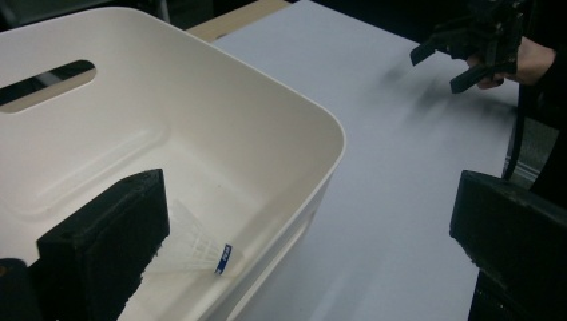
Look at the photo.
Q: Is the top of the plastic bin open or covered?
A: Open
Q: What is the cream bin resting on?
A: A pale tabletop
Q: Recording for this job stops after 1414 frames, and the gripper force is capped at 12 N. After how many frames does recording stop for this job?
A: Recording stops after 1414 frames.
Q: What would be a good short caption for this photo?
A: A gripper's view of a shuttlecock and a cream plastic bin.
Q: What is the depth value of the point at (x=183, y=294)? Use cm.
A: about 24.4 cm
